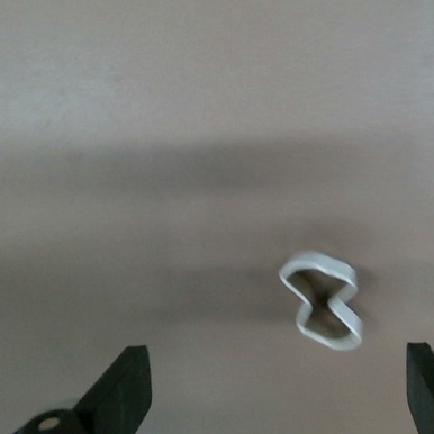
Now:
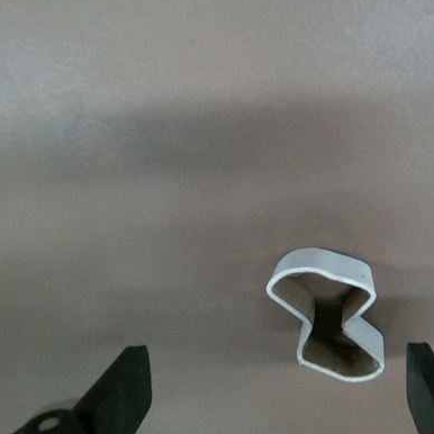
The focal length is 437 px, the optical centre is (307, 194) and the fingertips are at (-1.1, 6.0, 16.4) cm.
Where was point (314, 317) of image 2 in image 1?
[313, 300]
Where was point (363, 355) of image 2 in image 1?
[347, 331]
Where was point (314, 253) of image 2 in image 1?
[315, 251]
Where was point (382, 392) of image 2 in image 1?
[359, 360]
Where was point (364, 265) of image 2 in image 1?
[350, 265]
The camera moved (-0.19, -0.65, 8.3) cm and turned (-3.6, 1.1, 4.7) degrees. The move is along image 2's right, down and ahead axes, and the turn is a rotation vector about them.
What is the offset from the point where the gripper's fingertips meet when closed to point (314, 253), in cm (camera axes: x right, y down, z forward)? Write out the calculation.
In image 1: (315, 251)
Lens distortion: small
Corrected for the turn = (315, 251) rotated by (3.6, -1.1, -4.7) degrees = (310, 223)
Disparity in y = 223 - 253 = -30 px
Pixels from centre = 223 - 194 = 29 px
Depth = (focal length * move down - pixels from centre * move ahead) / disparity = (437 * (-0.65) - 29 * 8.3) / (-30) = (-284.05 - 240.7) / (-30) = -524.75 / (-30) = 17.5 cm
Right of the camera = (x - centre x) * depth / focal length = (314 - 307) * 17.5 / 437 = 0.3 cm
Down from the camera = (y - centre y) * depth / focal length = (253 - 194) * 17.5 / 437 = 2.4 cm
From the fingertips = (right, down, depth) - fingertips = (0.3, 2.4, 17.5) - (-1.1, 6.0, 16.4) = (1.4, -3.6, 1.1) cm
Between the fingers? no
